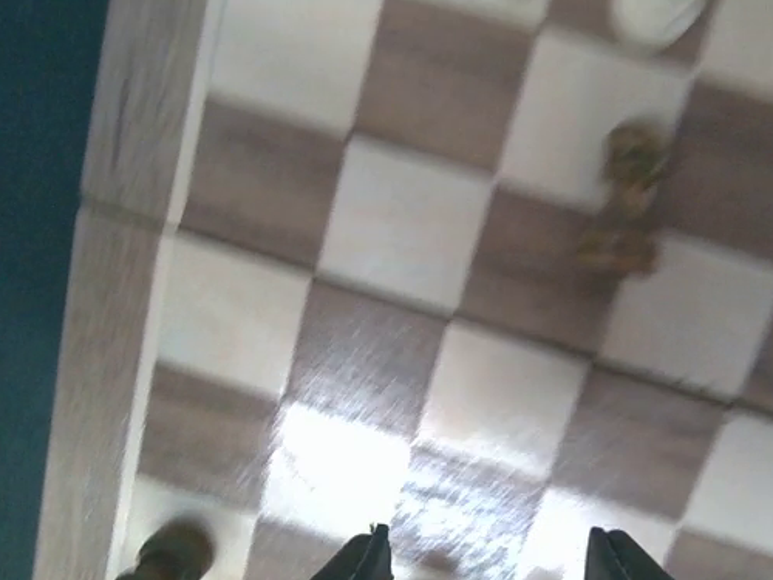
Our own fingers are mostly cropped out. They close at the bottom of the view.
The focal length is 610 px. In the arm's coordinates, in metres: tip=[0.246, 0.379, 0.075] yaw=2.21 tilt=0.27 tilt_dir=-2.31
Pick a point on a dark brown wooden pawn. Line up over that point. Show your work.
Dark brown wooden pawn: at (177, 552)
Spot straight below the gripper: (497, 471)
Error right in the image ≈ -0.072 m
Error up in the image ≈ -0.019 m
Image right, in the arm's axes = (cos(yaw), sin(yaw)) = (cos(2.21), sin(2.21)) = (-0.597, 0.803)
Image up, in the arm's axes = (-sin(yaw), cos(yaw)) = (-0.803, -0.597)
Move = error right × image right + error up × image up = -0.072 × (-0.597, 0.803) + (-0.019) × (-0.803, -0.597) = (0.058, -0.046) m
Goal = tip + move = (0.246, 0.379) + (0.058, -0.046) = (0.304, 0.333) m
Distance to move = √(0.058² + (-0.046)²) = 0.074 m
Lined up before moving (within 0.02 m)? 0.074 ≥ 0.02, so no
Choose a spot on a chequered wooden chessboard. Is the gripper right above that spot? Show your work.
Chequered wooden chessboard: at (390, 347)
Spot straight below the gripper: (497, 471)
Error right in the image ≈ -0.023 m
Error up in the image ≈ 0.028 m
Image right, in the arm's axes = (cos(yaw), sin(yaw)) = (cos(2.21), sin(2.21)) = (-0.597, 0.803)
Image up, in the arm's axes = (-sin(yaw), cos(yaw)) = (-0.803, -0.597)
Move = error right × image right + error up × image up = -0.023 × (-0.597, 0.803) + 0.028 × (-0.803, -0.597) = (-0.009, -0.035) m
Goal = tip + move = (0.246, 0.379) + (-0.009, -0.035) = (0.237, 0.344) m
Distance to move = √((-0.009)² + (-0.035)²) = 0.036 m
Lined up (within 0.02 m)? 0.036 ≥ 0.02, so no
